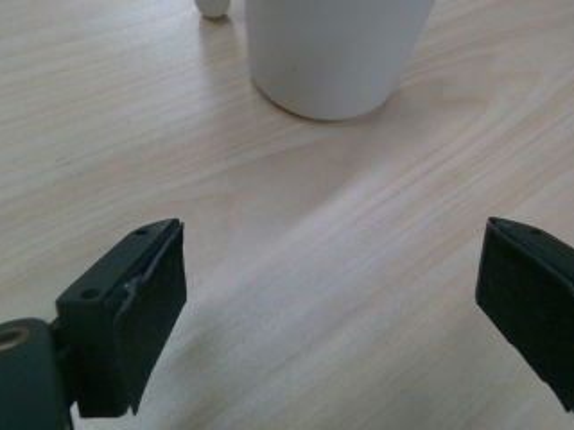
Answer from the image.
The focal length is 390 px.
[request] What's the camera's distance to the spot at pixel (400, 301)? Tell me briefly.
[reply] 0.139 m.
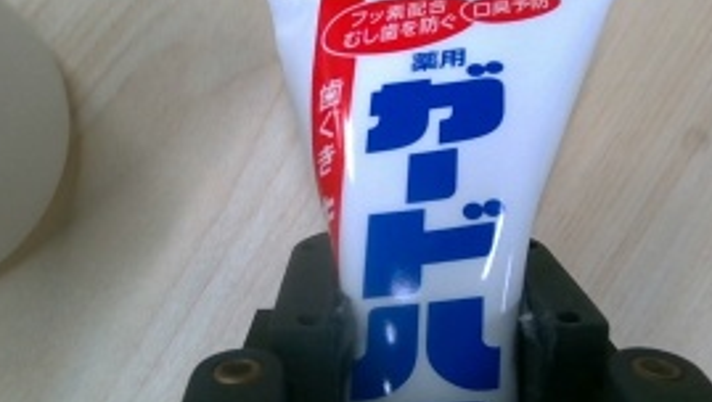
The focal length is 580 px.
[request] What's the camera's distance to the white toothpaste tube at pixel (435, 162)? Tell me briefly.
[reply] 0.083 m.
